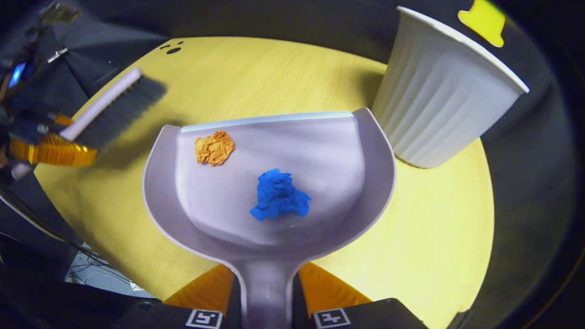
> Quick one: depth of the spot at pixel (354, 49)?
356 millimeters.
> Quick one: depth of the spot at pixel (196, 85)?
279 millimeters.
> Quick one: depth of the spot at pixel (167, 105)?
253 millimeters.
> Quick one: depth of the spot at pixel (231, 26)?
358 millimeters.
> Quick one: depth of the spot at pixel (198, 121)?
236 millimeters.
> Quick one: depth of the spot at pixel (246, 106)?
254 millimeters.
